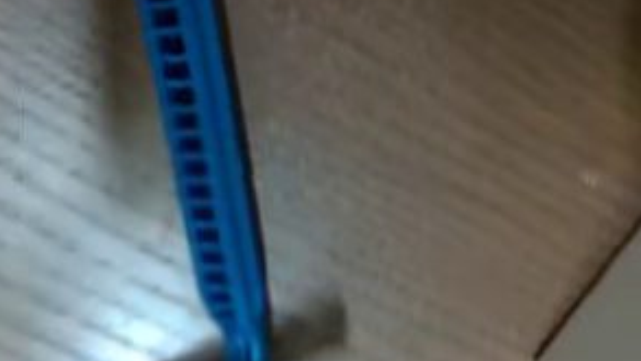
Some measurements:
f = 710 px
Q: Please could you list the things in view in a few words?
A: A blue slotted plastic-looking strip, a wood-grain surface
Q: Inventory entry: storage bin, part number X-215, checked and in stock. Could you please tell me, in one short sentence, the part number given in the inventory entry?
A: The part number is X-215.
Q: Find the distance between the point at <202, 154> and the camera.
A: 12.8 cm
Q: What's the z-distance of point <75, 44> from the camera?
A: 12.7 cm
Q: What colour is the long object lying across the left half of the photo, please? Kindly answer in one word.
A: Blue
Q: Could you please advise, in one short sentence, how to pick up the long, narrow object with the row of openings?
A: Grip it gently across its narrow sides and lift it slowly.
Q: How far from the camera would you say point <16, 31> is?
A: 12.6 cm
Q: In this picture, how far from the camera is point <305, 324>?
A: 15.0 cm
